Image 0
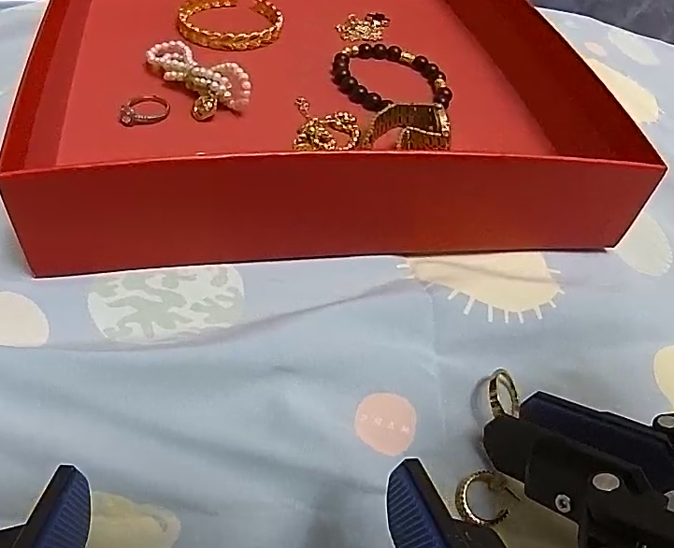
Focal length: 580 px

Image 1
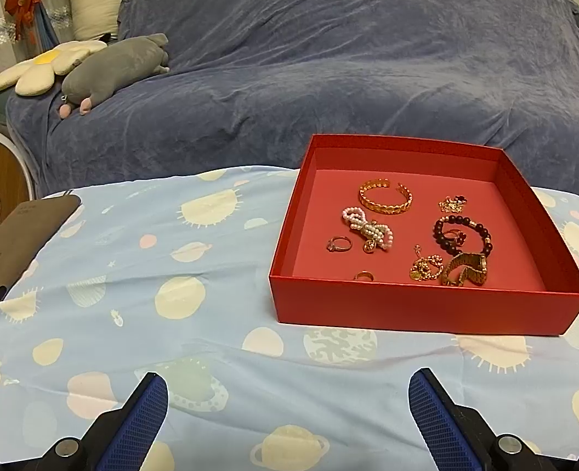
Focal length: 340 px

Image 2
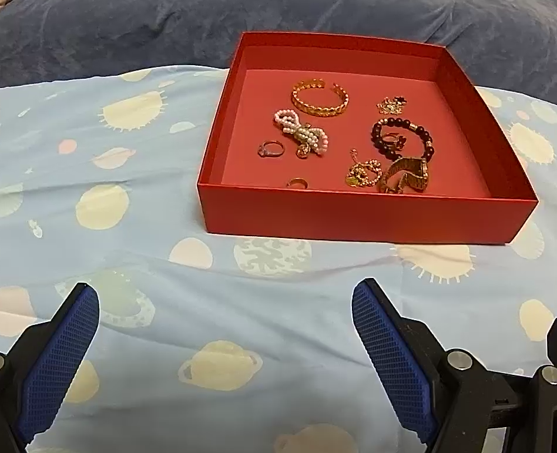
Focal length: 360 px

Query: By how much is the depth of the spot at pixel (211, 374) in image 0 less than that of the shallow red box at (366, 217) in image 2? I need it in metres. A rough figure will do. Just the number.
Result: 0.06
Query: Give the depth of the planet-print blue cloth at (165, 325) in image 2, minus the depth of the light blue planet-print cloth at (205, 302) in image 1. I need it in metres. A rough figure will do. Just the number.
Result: -0.06
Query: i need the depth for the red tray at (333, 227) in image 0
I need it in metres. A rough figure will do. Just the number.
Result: 0.19
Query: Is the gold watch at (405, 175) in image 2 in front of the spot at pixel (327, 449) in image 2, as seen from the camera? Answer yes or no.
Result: No.
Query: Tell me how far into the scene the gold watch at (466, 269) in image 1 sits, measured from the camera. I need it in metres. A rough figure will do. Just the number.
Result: 0.26
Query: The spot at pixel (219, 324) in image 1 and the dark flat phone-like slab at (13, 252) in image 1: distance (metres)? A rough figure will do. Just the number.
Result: 0.32
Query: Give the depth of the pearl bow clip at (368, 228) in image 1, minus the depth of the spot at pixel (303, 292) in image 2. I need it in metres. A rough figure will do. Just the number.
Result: 0.08
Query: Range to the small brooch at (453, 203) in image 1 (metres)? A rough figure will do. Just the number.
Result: 0.35
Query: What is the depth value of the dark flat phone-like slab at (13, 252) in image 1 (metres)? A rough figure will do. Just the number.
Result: 0.34
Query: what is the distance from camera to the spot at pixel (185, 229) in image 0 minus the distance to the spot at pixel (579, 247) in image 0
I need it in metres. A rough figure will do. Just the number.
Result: -0.05
